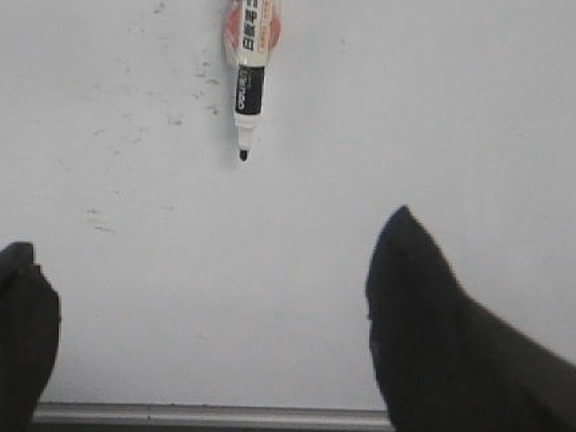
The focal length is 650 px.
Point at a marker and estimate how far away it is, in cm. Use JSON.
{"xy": [254, 23], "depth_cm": 32.9}
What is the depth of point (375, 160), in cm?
38.4
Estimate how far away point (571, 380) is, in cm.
7.3
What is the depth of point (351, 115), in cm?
37.3
